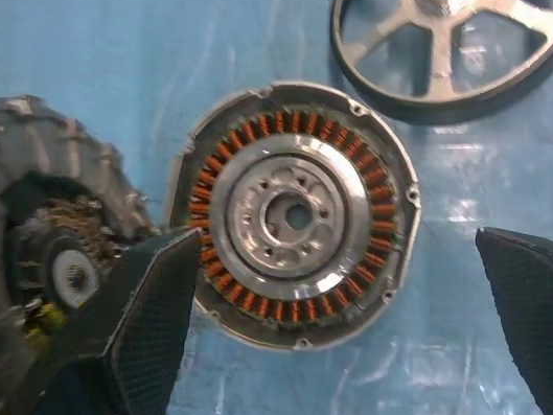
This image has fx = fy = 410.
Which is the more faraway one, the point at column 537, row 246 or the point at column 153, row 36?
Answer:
the point at column 153, row 36
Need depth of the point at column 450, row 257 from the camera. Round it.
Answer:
~16 cm
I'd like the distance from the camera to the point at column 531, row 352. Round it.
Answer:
~8 cm
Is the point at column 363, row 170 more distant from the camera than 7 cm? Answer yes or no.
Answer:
yes
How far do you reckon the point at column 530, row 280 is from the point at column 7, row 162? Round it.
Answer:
~11 cm
